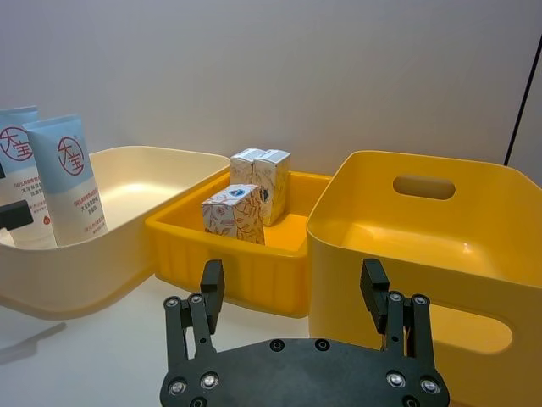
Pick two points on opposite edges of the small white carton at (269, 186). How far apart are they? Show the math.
Real size ~ 10.9 cm
Edge pixels: (266, 225), (273, 150)
Size in the image = sqrt((273 - 266)**2 + (225 - 150)**2) = 75 px
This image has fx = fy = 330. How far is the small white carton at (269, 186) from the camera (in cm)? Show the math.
Distance = focal length * real size / size in the image = 330 * 10.9 / 75 = 48.0 cm
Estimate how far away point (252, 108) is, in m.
0.52
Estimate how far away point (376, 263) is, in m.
0.16
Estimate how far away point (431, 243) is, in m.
0.46
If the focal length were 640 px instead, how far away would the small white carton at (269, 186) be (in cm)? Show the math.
Distance = focal length * real size / size in the image = 640 * 10.9 / 75 = 93.0 cm
